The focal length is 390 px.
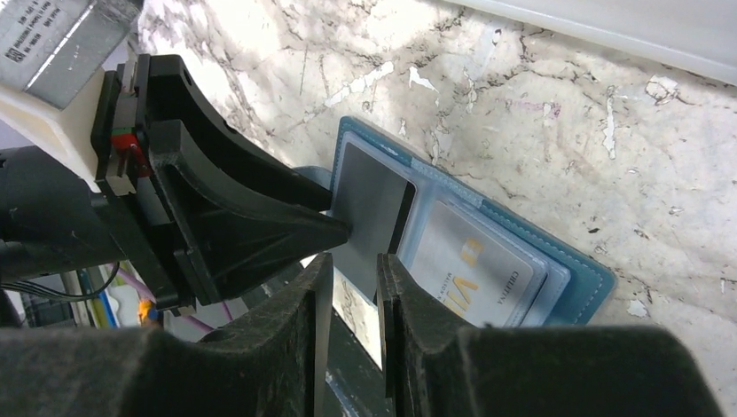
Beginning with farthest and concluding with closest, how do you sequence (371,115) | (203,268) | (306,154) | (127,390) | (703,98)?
(306,154), (371,115), (203,268), (703,98), (127,390)

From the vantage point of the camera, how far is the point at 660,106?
11.6 cm

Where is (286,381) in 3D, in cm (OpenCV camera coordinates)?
(-1.4, 2.9, 6.5)

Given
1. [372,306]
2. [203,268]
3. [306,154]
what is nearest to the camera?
[203,268]

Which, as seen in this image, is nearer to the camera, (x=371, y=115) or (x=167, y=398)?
(x=167, y=398)

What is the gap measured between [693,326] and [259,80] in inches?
11.58

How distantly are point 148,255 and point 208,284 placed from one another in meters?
0.04

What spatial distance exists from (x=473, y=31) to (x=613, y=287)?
11.3 cm

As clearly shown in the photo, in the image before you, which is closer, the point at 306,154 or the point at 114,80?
the point at 114,80

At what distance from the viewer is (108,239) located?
0.16 meters

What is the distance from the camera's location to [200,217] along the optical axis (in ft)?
0.56

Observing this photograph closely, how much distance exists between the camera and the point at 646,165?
12.2cm

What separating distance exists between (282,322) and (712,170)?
0.13 m

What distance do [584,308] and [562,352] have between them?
5.05 inches

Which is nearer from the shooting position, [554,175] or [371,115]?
[554,175]

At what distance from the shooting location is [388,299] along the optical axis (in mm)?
96

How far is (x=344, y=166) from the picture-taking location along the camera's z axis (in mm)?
225

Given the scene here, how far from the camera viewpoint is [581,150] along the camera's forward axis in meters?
0.14

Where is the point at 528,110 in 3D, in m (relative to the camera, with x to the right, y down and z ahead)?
(0.062, -0.038, 0.147)

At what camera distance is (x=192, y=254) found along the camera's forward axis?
171mm

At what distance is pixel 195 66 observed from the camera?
1.294ft

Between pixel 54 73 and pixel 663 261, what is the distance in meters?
0.20

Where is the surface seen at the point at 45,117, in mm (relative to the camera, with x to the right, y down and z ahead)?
(-96, -27, 115)
